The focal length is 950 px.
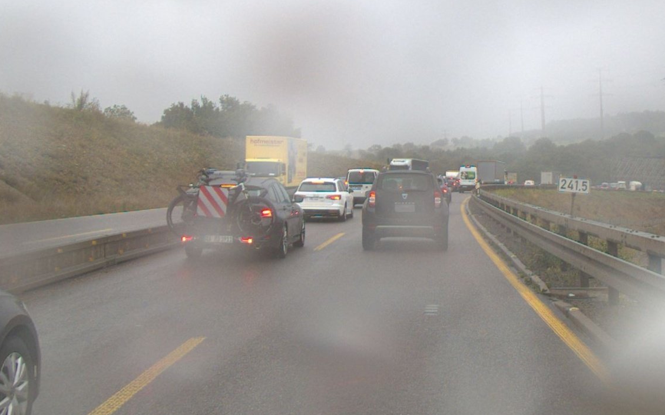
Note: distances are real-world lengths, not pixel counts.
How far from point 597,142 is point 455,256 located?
9.92ft

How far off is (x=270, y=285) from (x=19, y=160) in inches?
1641

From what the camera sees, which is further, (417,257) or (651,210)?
(417,257)

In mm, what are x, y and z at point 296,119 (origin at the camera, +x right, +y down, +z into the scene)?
(-600, -1423, 16157)

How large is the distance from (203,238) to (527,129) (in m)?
5.69

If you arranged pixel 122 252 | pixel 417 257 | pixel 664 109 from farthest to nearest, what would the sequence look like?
pixel 417 257 > pixel 122 252 > pixel 664 109

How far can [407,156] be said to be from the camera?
18939 millimetres

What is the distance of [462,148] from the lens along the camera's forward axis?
15.9 m

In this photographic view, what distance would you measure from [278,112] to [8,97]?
169ft

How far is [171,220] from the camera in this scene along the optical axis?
1607 centimetres

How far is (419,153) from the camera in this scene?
62.1ft

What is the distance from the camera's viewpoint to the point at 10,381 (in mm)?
5377

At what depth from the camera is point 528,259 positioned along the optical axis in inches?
613

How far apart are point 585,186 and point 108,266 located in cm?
792

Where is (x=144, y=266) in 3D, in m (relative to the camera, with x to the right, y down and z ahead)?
(-3.07, 0.91, 15.98)

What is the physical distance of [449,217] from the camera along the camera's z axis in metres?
16.0

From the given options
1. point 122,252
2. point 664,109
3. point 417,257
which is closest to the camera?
point 664,109

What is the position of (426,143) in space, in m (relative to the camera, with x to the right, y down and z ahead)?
(1.88, -1.22, 19.01)

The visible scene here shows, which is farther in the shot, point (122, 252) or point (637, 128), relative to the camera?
point (122, 252)

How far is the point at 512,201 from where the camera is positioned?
15847 mm

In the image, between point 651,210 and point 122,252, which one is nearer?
point 651,210

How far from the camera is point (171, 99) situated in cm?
1600

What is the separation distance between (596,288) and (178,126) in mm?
7381
